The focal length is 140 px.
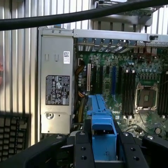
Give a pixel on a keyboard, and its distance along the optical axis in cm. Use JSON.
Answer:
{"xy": [4, 140], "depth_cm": 44.3}

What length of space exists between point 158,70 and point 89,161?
456 millimetres

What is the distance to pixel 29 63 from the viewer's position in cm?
45.9

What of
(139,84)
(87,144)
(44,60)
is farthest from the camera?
(139,84)

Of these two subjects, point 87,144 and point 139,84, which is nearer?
point 87,144

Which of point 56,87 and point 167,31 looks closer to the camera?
point 56,87

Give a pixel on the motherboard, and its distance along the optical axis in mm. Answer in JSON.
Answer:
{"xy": [139, 87], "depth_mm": 449}

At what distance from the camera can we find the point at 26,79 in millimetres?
463

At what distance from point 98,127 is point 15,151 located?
439 mm

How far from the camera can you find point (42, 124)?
303 mm

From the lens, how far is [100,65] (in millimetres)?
442

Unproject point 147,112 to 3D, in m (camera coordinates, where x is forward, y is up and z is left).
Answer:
(0.461, -0.099, -0.217)

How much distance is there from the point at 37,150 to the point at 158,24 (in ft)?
1.734

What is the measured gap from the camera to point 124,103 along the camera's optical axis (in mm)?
453

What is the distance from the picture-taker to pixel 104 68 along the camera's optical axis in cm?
44.5

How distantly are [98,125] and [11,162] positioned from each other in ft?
0.215

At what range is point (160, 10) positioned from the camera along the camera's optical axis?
1.489 feet

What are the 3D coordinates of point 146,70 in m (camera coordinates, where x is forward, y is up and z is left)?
(0.441, 0.044, -0.204)

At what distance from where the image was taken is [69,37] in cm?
29.0
